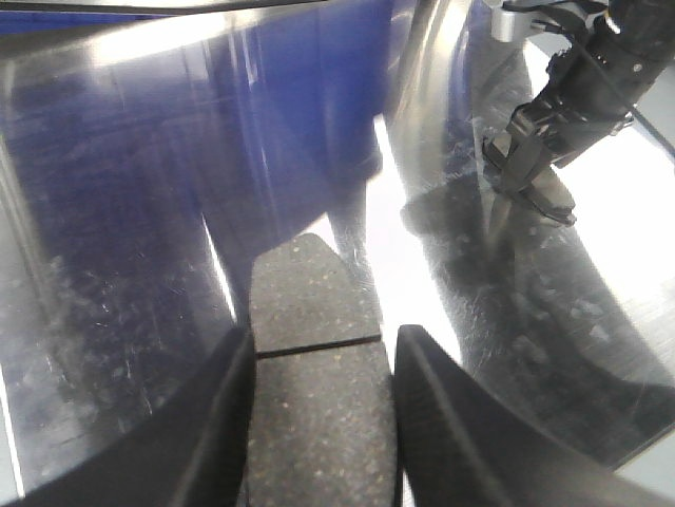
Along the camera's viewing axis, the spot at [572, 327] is 380 mm out.
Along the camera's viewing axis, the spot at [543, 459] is 67 mm out.
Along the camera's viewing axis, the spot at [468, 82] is 546 mm out.
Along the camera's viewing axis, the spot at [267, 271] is 133 mm out.
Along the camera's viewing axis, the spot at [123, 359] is 314 mm out.
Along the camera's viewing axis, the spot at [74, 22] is 504 mm out.
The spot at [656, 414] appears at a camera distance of 348 mm.
